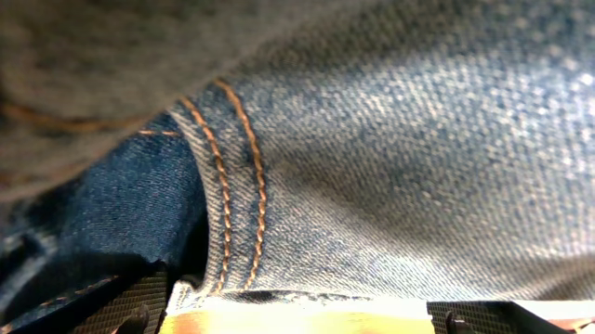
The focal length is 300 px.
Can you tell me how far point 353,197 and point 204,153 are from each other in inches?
1.33

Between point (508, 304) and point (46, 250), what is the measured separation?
0.361 ft

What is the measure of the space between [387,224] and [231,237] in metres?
0.04

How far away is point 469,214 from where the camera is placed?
6.3cm

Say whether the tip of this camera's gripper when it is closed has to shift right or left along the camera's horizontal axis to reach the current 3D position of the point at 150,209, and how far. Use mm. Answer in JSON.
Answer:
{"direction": "left", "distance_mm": 38}

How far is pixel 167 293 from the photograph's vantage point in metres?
0.09

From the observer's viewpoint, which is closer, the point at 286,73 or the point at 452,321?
the point at 286,73

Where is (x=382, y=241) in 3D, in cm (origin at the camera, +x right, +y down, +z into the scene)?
(2.0, 1.8, 7.3)

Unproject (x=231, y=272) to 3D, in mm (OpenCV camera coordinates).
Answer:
(-18, 28, 79)

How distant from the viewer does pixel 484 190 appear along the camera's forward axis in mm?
61

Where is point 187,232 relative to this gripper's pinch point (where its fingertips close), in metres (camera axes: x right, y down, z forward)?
(-0.030, -0.016, -0.012)

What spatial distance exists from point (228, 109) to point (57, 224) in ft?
0.17

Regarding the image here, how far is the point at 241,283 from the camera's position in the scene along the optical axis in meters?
0.08

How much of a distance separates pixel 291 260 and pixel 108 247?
0.05 meters

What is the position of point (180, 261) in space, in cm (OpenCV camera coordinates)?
(-3.4, 2.7, 8.8)

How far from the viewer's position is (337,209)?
7.0 cm

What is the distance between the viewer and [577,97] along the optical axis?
52mm

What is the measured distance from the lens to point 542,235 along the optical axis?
62 mm

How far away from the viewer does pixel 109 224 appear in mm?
79

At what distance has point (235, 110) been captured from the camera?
0.199 ft

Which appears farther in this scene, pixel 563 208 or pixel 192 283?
pixel 192 283

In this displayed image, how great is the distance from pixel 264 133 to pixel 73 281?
0.231 feet

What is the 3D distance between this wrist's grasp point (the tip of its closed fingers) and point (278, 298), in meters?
0.009
